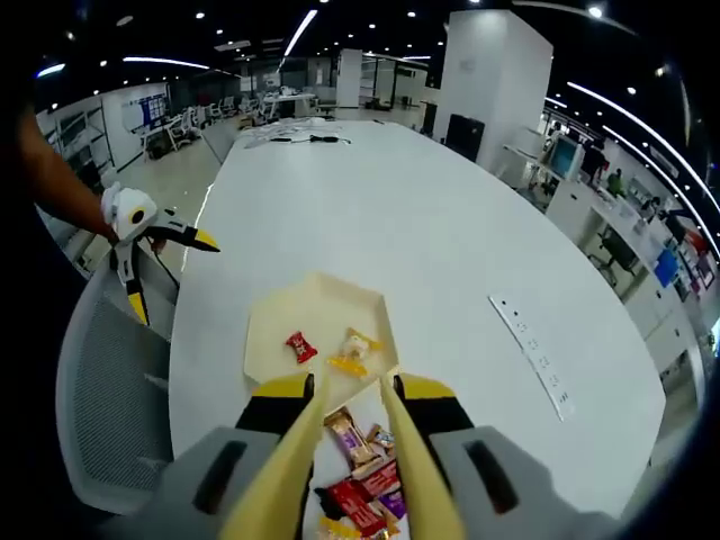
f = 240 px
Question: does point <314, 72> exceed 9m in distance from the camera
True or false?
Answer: false

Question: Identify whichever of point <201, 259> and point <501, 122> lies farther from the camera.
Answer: point <501, 122>

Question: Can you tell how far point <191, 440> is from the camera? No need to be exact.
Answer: 0.2m

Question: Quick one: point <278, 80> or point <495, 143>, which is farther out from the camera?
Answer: point <278, 80>

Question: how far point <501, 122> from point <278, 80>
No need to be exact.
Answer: 5.4m

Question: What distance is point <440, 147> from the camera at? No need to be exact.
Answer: 1.2m

